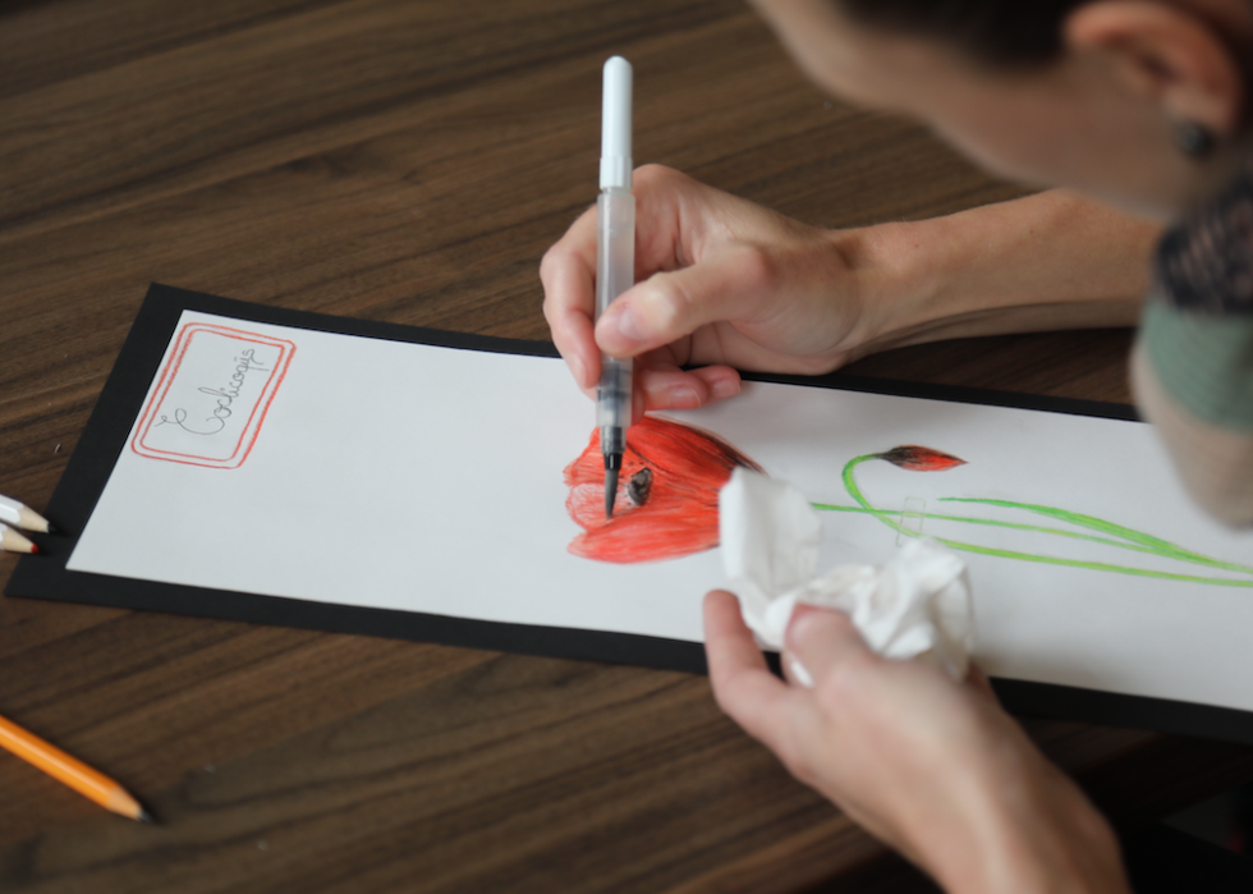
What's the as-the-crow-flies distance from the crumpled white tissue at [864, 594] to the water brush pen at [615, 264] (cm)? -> about 14.4 cm
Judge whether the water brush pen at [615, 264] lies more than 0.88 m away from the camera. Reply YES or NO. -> NO
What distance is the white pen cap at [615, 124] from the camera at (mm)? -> about 469 mm
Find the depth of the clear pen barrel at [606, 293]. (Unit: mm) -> about 469 mm
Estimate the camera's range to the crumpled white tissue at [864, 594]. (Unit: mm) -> about 390 mm
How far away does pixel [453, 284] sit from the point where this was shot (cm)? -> about 50.4 cm
